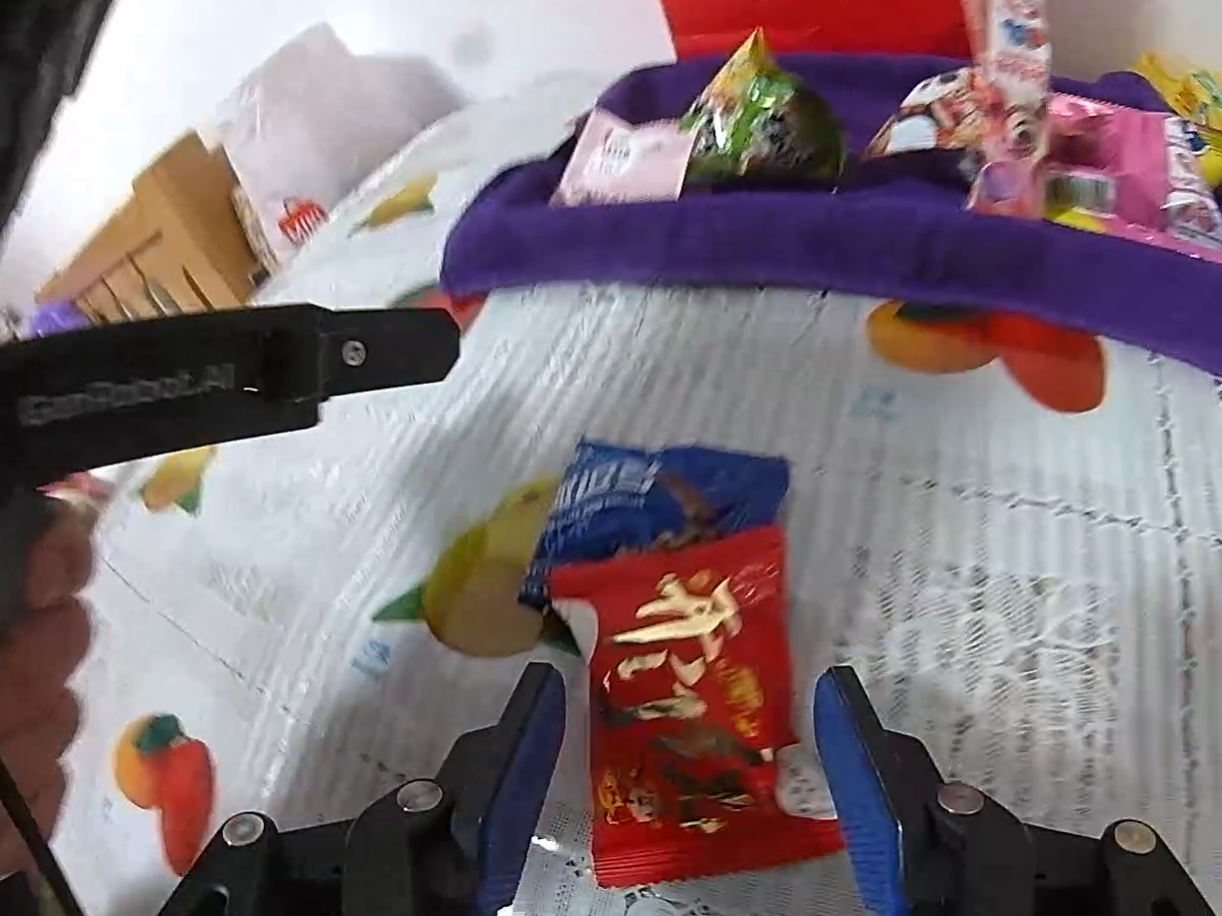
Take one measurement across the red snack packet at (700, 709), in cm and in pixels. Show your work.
Real size: about 3.6 cm
Opposite edges: (590, 731), (791, 692)
Size in the image = sqrt((791 - 590)^2 + (731 - 692)^2) = 205 px
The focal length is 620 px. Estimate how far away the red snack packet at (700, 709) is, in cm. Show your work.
Depth = focal length * real size / size in the image = 620 * 3.6 / 205 = 10.9 cm
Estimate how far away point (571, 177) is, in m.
0.252
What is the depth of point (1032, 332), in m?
0.177
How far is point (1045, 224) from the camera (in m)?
0.161
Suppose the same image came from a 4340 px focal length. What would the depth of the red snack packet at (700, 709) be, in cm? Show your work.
Depth = focal length * real size / size in the image = 4340 * 3.6 / 205 = 76.2 cm
